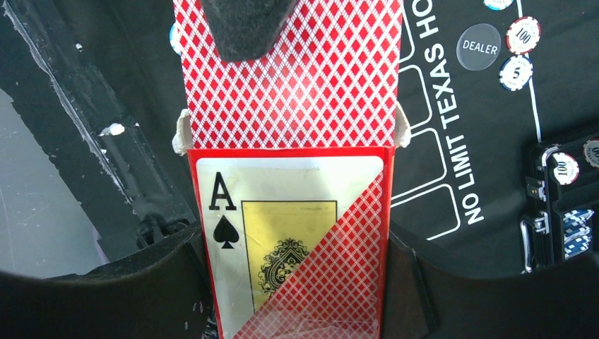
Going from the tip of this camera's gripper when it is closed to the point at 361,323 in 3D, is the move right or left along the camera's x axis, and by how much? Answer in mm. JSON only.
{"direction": "right", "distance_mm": 20}

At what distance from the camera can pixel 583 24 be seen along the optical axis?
0.350m

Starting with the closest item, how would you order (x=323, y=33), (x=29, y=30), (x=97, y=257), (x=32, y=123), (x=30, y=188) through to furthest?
(x=323, y=33) < (x=29, y=30) < (x=32, y=123) < (x=30, y=188) < (x=97, y=257)

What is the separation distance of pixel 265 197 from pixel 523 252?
0.487 m

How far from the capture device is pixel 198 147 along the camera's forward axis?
0.095 m

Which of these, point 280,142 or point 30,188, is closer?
point 280,142

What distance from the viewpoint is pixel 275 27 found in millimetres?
74

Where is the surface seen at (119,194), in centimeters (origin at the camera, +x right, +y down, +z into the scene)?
(-21.8, 2.6, 36.7)

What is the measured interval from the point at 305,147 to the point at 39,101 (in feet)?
1.240

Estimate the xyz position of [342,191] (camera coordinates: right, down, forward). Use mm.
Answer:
(13, 6, 95)

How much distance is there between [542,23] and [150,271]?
459mm

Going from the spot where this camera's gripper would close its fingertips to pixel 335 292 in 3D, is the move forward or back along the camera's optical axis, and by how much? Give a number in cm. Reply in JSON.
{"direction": "back", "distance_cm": 4.4}

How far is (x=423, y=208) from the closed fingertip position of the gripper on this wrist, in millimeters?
305

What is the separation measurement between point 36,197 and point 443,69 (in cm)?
50.4

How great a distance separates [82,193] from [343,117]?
0.390 metres

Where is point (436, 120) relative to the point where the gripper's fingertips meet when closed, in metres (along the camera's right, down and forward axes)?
(0.168, -0.082, 0.221)

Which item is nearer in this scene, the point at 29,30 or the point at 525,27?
the point at 29,30

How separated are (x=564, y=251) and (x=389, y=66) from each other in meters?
0.465

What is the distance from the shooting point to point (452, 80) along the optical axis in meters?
0.357

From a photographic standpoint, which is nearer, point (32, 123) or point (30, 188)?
point (32, 123)

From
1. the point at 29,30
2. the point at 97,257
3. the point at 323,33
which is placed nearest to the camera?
the point at 323,33

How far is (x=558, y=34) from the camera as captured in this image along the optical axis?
35.2 centimetres

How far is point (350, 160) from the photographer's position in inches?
3.59

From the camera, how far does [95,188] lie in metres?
0.362

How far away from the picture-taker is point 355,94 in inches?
3.38

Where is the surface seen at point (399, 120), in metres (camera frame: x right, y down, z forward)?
(0.030, -0.016, 0.092)

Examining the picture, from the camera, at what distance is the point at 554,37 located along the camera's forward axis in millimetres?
352
